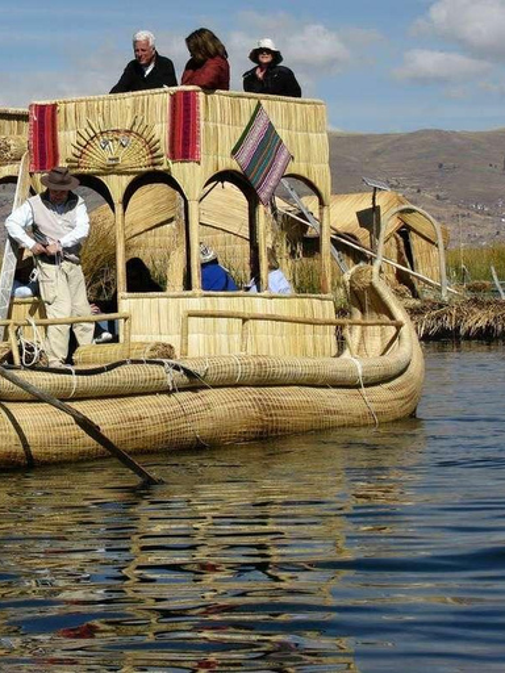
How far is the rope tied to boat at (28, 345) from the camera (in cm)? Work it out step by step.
Edge pixels: (27, 317), (33, 366)
Real size ≈ 35.9 cm
Size in pixels = √((33 − 27)² + (366 − 317)²) = 49 px
Focal length ≈ 1660 px
Depth = focal length × real size / size in pixels = 1660 × 35.9 / 49 = 1216.2 cm
